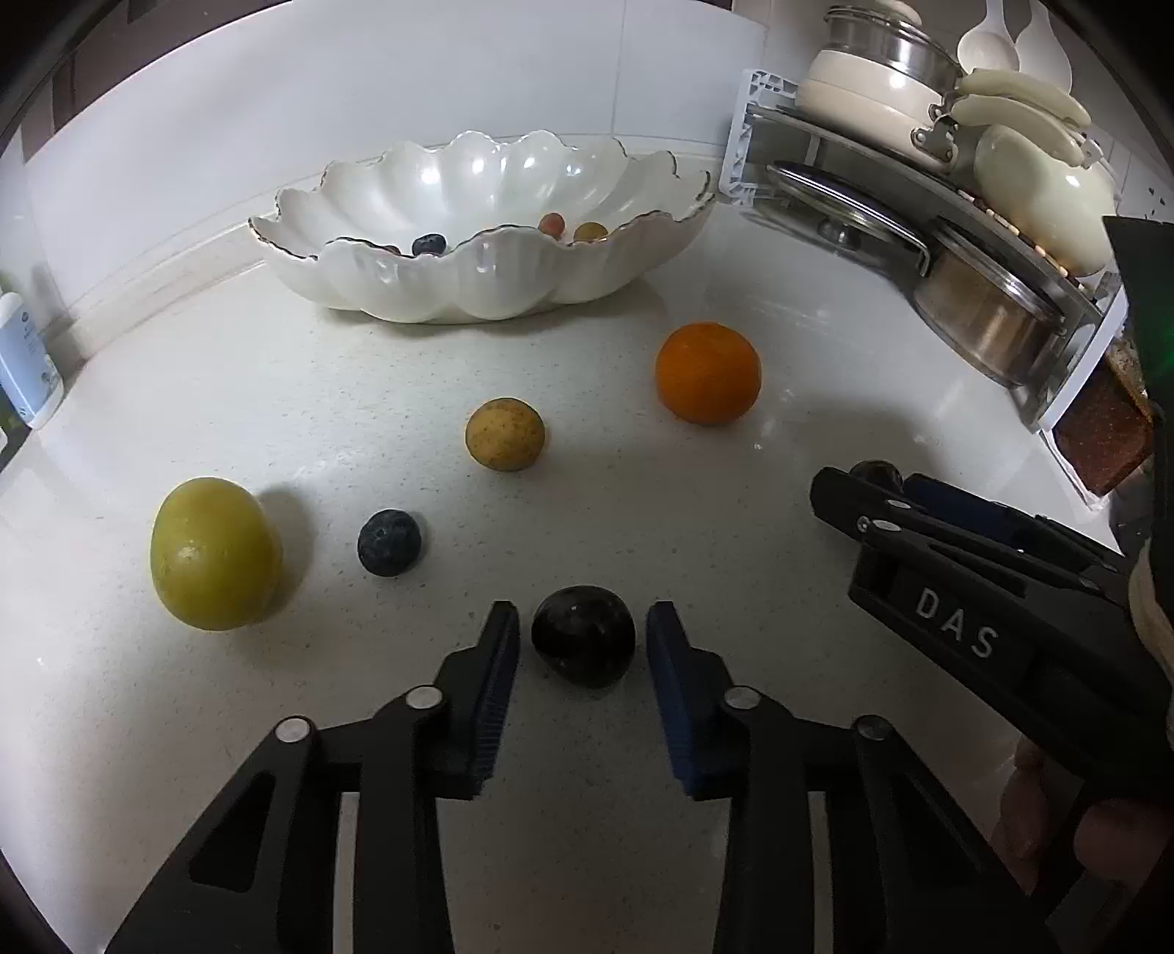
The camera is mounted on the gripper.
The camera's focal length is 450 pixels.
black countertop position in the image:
No black countertop in view.
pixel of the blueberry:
(389,541)
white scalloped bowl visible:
True.
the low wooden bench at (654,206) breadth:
Not visible.
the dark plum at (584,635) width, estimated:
26 mm.
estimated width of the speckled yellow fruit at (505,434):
28 mm.
